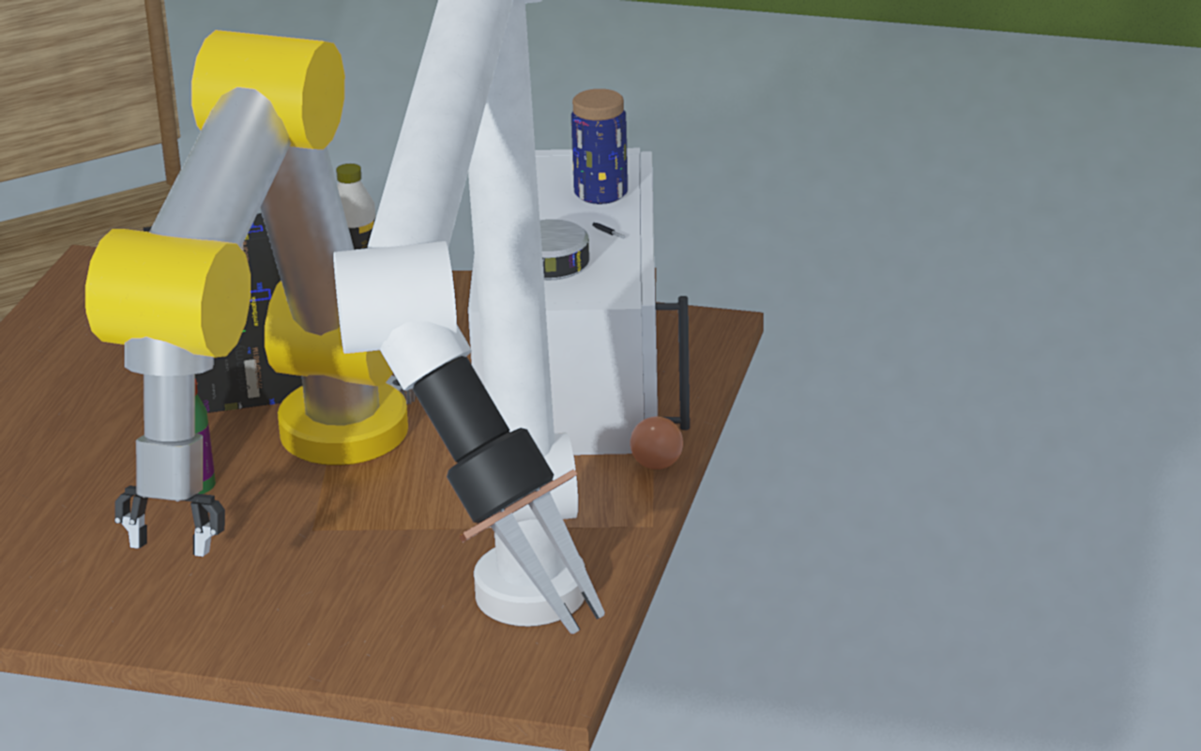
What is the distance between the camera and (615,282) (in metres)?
2.822

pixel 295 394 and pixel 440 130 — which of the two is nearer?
pixel 440 130

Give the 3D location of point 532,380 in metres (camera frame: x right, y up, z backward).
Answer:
(-0.065, -0.005, -2.496)

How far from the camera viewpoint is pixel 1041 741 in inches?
150.80

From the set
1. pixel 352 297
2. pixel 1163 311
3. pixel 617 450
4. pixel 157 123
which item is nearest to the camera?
pixel 352 297

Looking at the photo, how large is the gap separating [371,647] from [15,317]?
0.840 meters

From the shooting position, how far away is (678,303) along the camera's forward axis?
2.804m

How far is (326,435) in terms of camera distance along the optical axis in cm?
284.2

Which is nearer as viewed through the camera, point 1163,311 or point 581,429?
point 581,429

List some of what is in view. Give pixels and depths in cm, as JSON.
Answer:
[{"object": "ball", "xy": [656, 442], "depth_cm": 279.3}]

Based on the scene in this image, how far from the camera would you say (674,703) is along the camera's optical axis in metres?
3.933

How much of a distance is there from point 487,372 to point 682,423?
42.4cm

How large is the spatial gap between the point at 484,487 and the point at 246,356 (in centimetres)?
89.0

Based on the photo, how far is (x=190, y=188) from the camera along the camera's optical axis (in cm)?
247.9

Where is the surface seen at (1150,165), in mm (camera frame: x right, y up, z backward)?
(1144, 436, -5465)

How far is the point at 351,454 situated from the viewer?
2.844m

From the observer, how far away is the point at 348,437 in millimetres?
2837

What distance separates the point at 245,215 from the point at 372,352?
1.129 ft
